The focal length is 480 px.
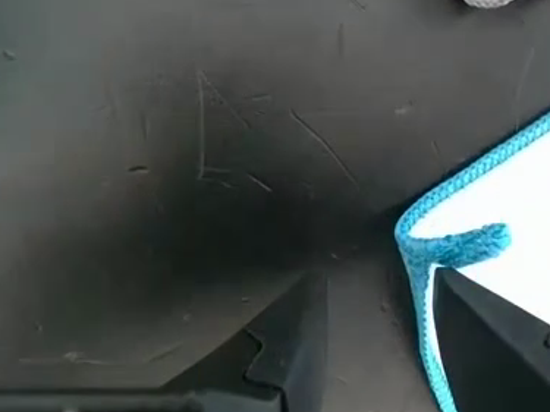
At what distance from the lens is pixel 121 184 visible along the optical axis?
10.9cm

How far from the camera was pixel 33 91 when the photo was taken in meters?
0.103

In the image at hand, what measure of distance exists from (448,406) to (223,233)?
0.085 m

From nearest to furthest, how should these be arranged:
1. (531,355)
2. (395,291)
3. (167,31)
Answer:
(531,355) → (167,31) → (395,291)

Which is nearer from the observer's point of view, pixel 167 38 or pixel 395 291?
pixel 167 38

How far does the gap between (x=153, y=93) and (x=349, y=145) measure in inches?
1.81

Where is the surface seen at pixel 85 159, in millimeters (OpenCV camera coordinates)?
(-40, -10, 107)

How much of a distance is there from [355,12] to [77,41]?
0.197 feet

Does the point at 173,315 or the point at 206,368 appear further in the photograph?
the point at 173,315

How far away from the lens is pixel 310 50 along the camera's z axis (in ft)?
0.358

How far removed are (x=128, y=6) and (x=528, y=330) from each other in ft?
0.320

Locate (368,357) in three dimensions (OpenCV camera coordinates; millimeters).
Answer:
(26, 41, 127)

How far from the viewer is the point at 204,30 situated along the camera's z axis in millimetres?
105

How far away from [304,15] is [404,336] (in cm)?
8.7

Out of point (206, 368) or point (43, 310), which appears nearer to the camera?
point (206, 368)

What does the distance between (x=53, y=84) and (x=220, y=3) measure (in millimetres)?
38

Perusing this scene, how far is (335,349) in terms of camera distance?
0.411 ft

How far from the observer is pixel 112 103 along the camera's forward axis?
105 mm

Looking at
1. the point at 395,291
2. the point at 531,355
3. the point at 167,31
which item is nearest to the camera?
the point at 531,355

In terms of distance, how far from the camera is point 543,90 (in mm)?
120

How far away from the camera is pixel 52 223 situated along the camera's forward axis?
0.108 metres

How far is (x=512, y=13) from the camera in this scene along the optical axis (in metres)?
0.115

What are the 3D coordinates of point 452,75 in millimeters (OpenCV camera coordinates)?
(45, -33, 116)
